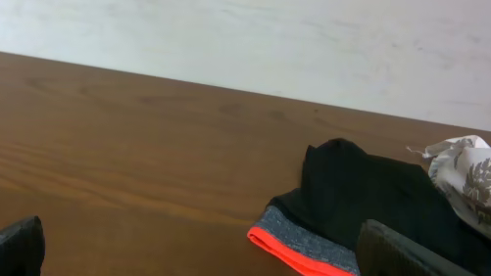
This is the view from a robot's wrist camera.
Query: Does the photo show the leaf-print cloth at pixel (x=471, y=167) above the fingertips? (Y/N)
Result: Y
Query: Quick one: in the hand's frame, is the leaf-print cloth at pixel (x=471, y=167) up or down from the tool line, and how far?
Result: 9.5 centimeters down
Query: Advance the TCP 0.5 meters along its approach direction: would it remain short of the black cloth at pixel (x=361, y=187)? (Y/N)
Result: N
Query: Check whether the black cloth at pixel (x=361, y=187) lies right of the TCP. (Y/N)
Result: Y
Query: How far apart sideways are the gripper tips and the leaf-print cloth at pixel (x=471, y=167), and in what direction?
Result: 26.9 centimeters right
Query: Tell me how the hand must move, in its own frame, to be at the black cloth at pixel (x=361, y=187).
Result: 18.1 centimeters right; 13.9 centimeters down; 22.8 centimeters forward
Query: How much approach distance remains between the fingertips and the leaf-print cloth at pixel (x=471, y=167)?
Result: approximately 19.8 centimeters
